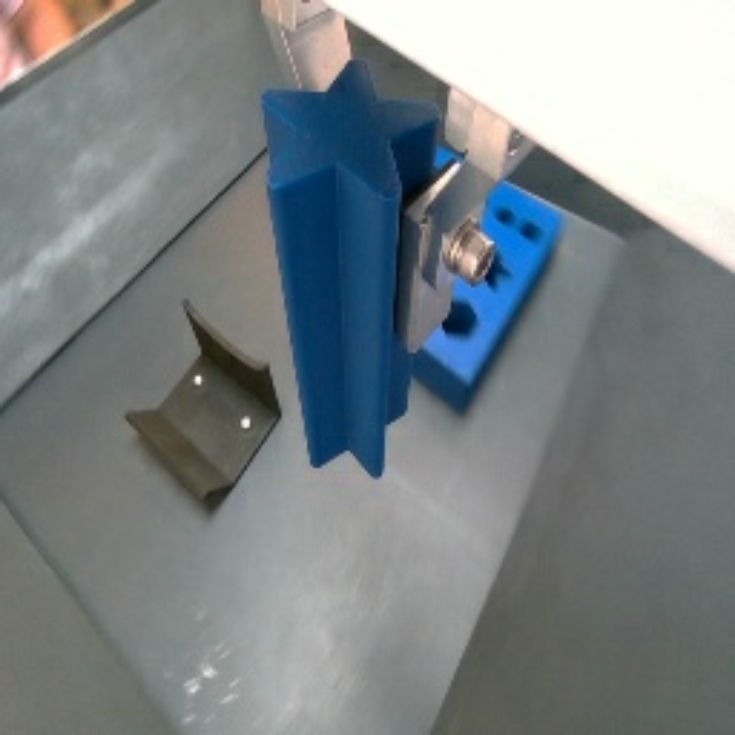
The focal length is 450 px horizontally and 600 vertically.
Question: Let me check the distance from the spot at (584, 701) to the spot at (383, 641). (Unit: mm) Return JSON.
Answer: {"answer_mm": 163}

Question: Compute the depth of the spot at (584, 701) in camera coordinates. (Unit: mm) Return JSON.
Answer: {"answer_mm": 284}

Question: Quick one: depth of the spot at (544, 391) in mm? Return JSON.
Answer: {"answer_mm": 492}

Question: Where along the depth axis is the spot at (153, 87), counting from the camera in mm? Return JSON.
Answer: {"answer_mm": 619}

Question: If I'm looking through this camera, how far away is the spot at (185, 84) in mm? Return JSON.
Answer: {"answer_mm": 642}

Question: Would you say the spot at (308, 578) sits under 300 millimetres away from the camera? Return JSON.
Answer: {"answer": false}

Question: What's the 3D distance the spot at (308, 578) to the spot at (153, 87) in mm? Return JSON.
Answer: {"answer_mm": 541}

